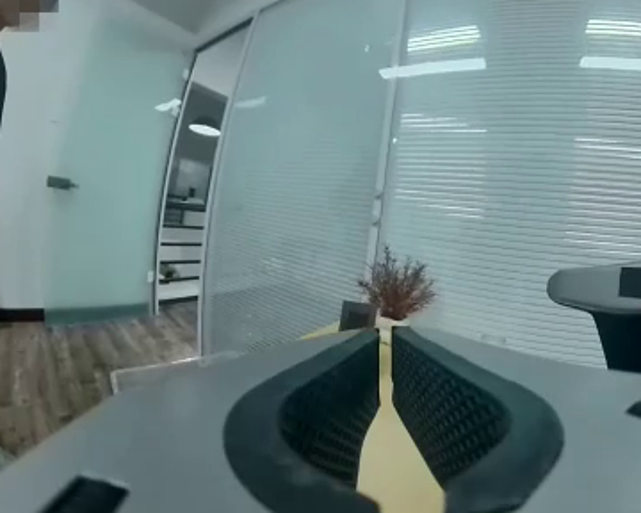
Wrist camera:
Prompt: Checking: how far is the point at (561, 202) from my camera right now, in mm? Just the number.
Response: 530

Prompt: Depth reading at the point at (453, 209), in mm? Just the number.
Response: 735

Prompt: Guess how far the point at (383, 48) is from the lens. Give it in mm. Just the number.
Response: 836

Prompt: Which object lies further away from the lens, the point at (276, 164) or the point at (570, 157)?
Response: point at (276, 164)

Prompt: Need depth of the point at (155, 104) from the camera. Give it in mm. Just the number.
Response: 1974

